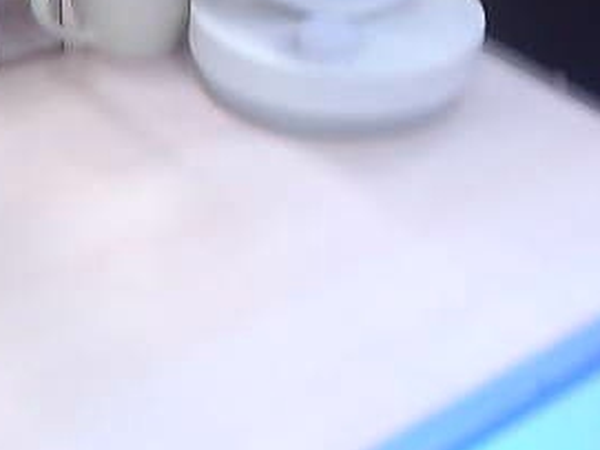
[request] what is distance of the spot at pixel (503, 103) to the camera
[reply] Measured from the camera, the spot at pixel (503, 103) is 71.8 cm away.
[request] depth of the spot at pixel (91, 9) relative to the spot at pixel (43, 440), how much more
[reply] The extra depth of the spot at pixel (91, 9) over the spot at pixel (43, 440) is 26.2 cm.
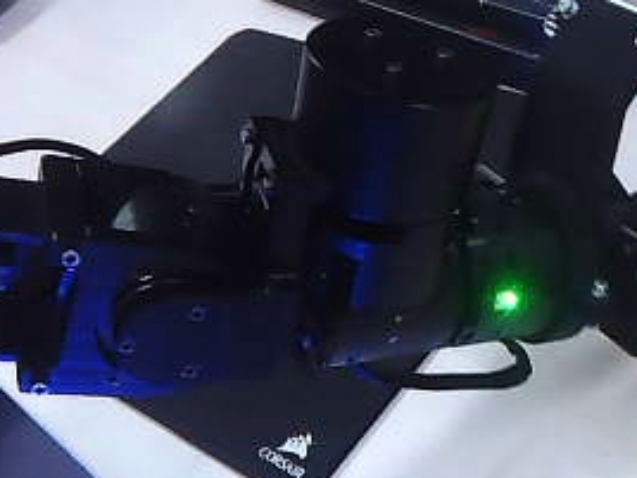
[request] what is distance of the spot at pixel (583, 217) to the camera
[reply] Measured from the camera, the spot at pixel (583, 217) is 39.1 cm away.
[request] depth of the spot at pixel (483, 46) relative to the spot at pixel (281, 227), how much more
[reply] The extra depth of the spot at pixel (483, 46) over the spot at pixel (281, 227) is 29.0 cm.
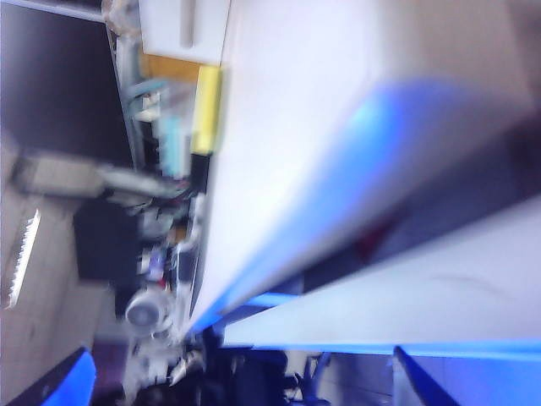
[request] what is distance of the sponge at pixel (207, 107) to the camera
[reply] Measured from the camera, the sponge at pixel (207, 107) is 50.7 cm away.
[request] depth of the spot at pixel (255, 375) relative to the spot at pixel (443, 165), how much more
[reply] The extra depth of the spot at pixel (255, 375) over the spot at pixel (443, 165) is 152.6 cm.
